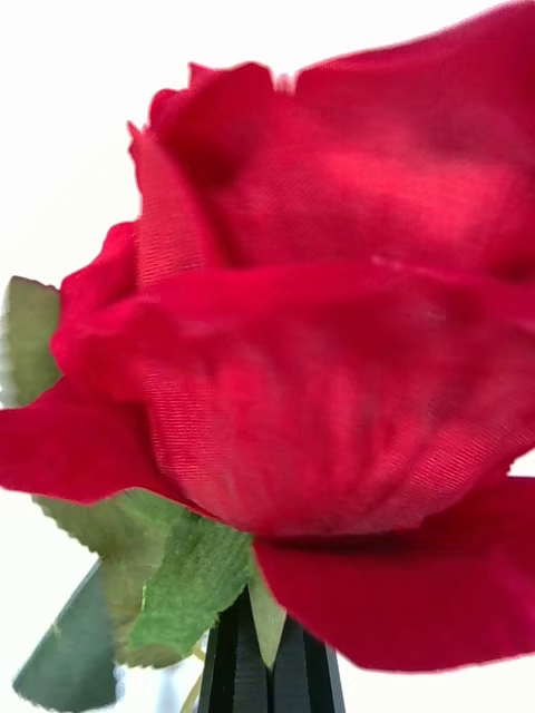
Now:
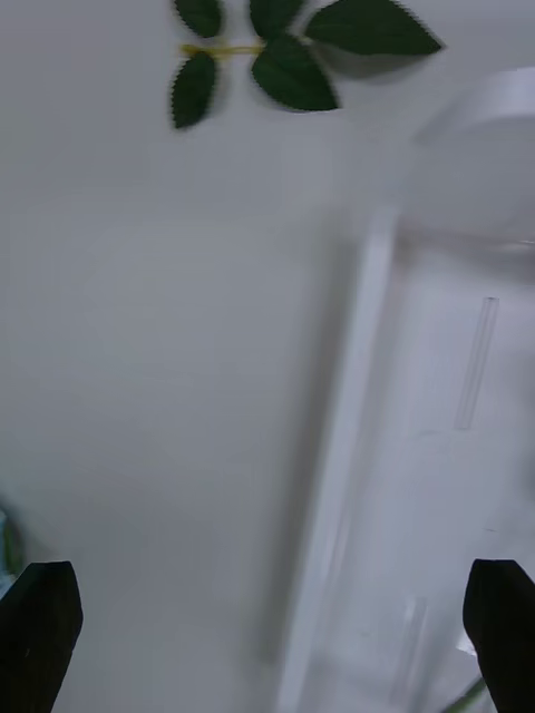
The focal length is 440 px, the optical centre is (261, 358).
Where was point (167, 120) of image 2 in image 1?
out of view
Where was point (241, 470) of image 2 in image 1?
out of view
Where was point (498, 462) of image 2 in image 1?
out of view
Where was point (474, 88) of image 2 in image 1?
out of view
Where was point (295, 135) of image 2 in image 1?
out of view
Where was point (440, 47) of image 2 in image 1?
out of view
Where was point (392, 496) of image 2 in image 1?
out of view
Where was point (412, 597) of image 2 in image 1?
out of view
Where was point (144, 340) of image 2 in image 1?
out of view
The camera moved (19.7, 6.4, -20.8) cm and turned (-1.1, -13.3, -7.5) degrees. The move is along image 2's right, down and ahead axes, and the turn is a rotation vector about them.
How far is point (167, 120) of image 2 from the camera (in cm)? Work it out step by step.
Match in image 1: out of view, so can't triangulate
Estimated depth: about 27.5 cm
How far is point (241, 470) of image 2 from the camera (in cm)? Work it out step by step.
Match in image 1: out of view, so can't triangulate
Estimated depth: about 28.4 cm
